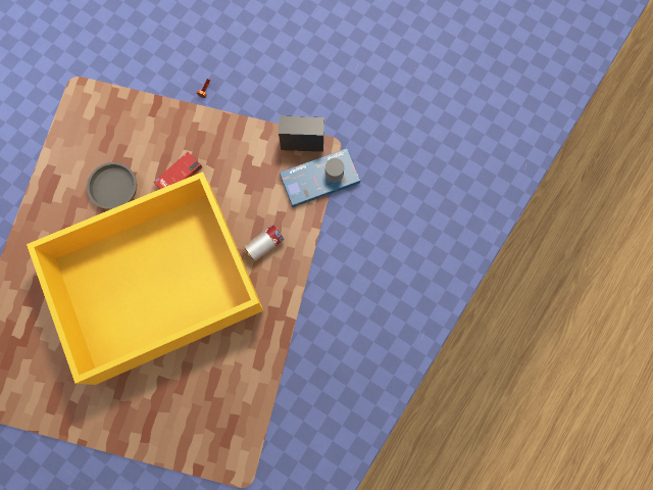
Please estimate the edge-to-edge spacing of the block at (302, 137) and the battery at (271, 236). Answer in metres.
Approximately 0.115 meters

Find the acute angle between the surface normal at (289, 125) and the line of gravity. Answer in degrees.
Approximately 0°

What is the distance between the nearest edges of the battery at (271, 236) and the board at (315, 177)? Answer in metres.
Approximately 0.039 meters

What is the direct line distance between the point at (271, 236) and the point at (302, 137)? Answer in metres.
Approximately 0.140 meters

